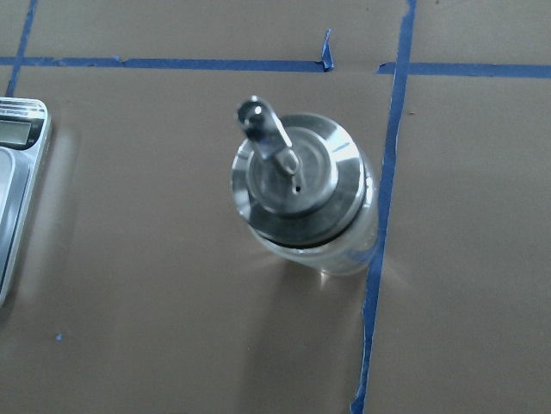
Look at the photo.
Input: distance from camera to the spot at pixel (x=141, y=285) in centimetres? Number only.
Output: 34.2
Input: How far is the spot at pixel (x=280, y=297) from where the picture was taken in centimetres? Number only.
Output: 31.1
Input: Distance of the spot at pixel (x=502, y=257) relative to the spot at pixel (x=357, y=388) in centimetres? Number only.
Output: 13.7
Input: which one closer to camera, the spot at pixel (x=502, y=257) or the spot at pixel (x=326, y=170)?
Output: spot at pixel (x=326, y=170)
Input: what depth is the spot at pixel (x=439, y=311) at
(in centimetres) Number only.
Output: 28.1
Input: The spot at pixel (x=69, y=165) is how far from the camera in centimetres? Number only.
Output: 38.4
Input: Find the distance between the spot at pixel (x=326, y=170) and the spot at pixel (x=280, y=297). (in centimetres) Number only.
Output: 18.8
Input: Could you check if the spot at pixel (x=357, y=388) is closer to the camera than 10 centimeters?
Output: Nope
